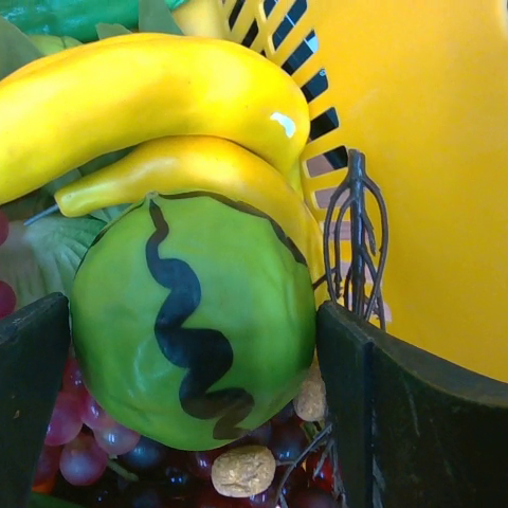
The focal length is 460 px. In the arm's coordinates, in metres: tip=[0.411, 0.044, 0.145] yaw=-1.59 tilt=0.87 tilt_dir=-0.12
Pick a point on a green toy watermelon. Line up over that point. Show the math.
Green toy watermelon: at (193, 309)
Spot straight below the gripper: (191, 306)
Offset right in the picture ~ -0.002 m
Offset up in the picture ~ 0.004 m
Picture right, in the arm's axes = (cos(yaw), sin(yaw)) = (cos(-1.59), sin(-1.59)) = (-0.019, -1.000)
Picture up, in the arm's axes = (-sin(yaw), cos(yaw)) = (1.000, -0.019)
Move = offset right * picture right + offset up * picture up = -0.002 * (-0.019, -1.000) + 0.004 * (1.000, -0.019) = (0.004, 0.002) m
Goal = tip + move = (0.411, 0.044) + (0.004, 0.002) = (0.415, 0.046) m
Distance to move = sqrt(0.004**2 + 0.002**2) = 0.004 m
Lined up already (within 0.02 m)? 0.004 < 0.02, so yes
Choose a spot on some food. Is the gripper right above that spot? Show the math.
Food: at (193, 84)
Spot straight below the gripper: (191, 306)
Offset right in the picture ~ 0.001 m
Offset up in the picture ~ 0.074 m
Picture right, in the arm's axes = (cos(yaw), sin(yaw)) = (cos(-1.59), sin(-1.59)) = (-0.019, -1.000)
Picture up, in the arm's axes = (-sin(yaw), cos(yaw)) = (1.000, -0.019)
Move = offset right * picture right + offset up * picture up = 0.001 * (-0.019, -1.000) + 0.074 * (1.000, -0.019) = (0.074, -0.002) m
Goal = tip + move = (0.411, 0.044) + (0.074, -0.002) = (0.485, 0.042) m
Distance to move = sqrt(0.074**2 + (-0.002)**2) = 0.074 m
Lined up (within 0.02 m)? 0.074 >= 0.02, so no
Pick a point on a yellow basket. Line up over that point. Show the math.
Yellow basket: at (420, 62)
Spot straight below the gripper: (191, 306)
Offset right in the picture ~ 0.060 m
Offset up in the picture ~ 0.069 m
Picture right, in the arm's axes = (cos(yaw), sin(yaw)) = (cos(-1.59), sin(-1.59)) = (-0.019, -1.000)
Picture up, in the arm's axes = (-sin(yaw), cos(yaw)) = (1.000, -0.019)
Move = offset right * picture right + offset up * picture up = 0.060 * (-0.019, -1.000) + 0.069 * (1.000, -0.019) = (0.068, -0.061) m
Goal = tip + move = (0.411, 0.044) + (0.068, -0.061) = (0.479, -0.017) m
Distance to move = sqrt(0.068**2 + (-0.061)**2) = 0.091 m
Lined up already (within 0.02 m)? 0.091 >= 0.02, so no
